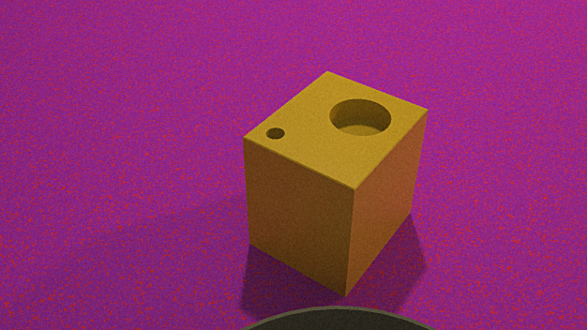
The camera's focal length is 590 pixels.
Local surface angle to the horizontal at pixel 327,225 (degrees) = 90 deg
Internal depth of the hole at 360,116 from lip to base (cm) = 1.1 cm
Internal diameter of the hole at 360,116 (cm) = 2.8 cm
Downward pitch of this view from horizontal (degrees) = 41 deg
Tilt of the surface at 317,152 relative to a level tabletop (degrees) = 0 deg
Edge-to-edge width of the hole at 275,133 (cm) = 0.8 cm
